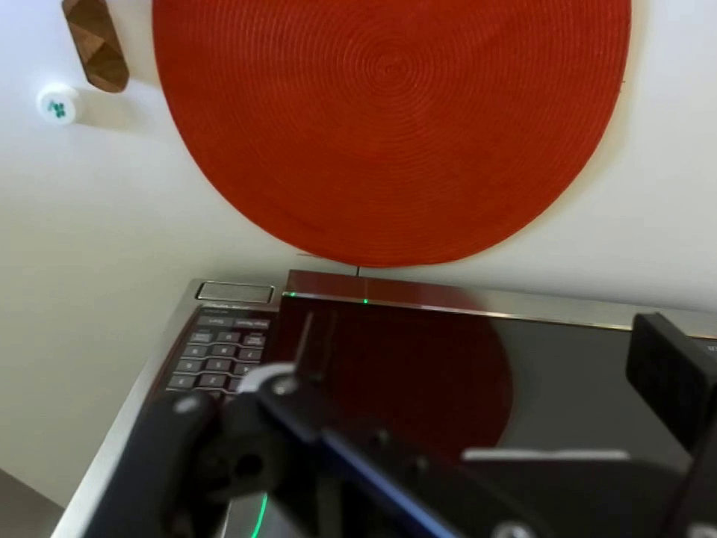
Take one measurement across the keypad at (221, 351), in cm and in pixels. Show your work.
True span ~ 6.2 cm
Endpoints: (182, 345), (261, 358)
Apparent span = sqrt((261 - 182)**2 + (358 - 345)**2) = 80 px
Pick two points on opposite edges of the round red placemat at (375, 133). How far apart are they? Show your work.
True span ~ 36.0 cm
Endpoints: (181, 133), (602, 133)
Apparent span = 602 - 181 = 421 px
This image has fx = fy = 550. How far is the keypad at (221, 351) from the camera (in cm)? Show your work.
Depth = focal length * true span / apparent span = 550 * 6.2 / 80 = 42.6 cm
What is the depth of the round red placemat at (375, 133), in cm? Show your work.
Depth = focal length * true span / apparent span = 550 * 36.0 / 421 = 47.0 cm
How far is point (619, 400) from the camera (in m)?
0.43
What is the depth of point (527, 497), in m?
0.09
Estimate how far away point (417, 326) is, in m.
0.47
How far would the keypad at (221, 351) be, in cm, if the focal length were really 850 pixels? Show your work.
Depth = focal length * true span / apparent span = 850 * 6.2 / 80 = 65.9 cm
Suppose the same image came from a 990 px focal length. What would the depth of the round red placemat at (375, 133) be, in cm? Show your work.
Depth = focal length * true span / apparent span = 990 * 36.0 / 421 = 84.7 cm
